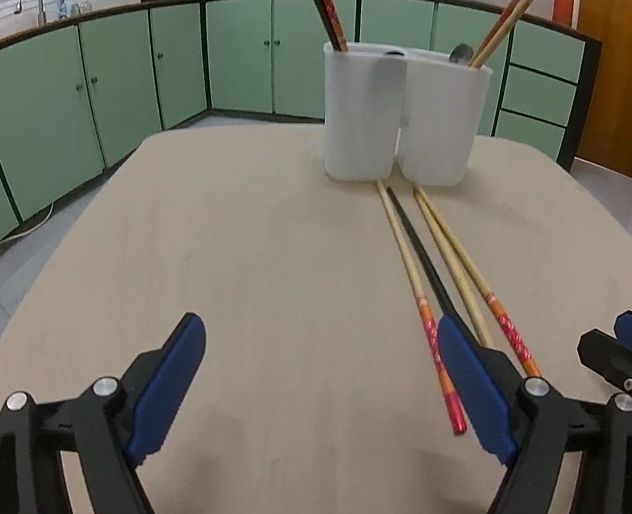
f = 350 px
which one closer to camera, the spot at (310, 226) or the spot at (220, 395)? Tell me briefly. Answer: The spot at (220, 395) is closest.
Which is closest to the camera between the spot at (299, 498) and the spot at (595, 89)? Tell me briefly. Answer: It's the spot at (299, 498).
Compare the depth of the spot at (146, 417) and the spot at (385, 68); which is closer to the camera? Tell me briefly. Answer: Closer: the spot at (146, 417)
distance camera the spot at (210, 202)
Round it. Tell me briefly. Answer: Close to 29 centimeters.
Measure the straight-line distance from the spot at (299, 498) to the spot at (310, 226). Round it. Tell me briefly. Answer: Somewhere around 19 centimeters.
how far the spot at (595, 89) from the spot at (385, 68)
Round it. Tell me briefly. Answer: approx 223 centimeters
